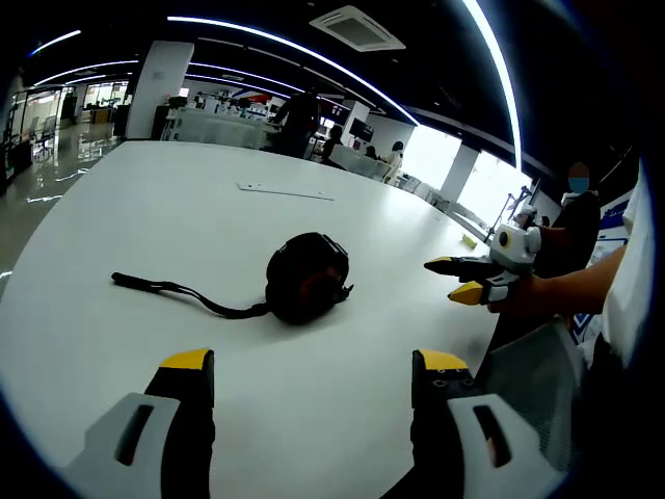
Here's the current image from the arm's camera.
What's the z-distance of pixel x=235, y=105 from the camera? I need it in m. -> approximately 4.241 m
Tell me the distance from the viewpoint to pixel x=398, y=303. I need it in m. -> approximately 0.324 m
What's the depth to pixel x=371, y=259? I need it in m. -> approximately 0.413 m
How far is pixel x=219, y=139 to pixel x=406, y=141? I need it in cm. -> approximately 650.8 cm
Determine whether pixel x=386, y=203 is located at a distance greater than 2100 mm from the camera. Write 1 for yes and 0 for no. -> 0
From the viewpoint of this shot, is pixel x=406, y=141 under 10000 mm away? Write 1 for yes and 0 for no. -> 1
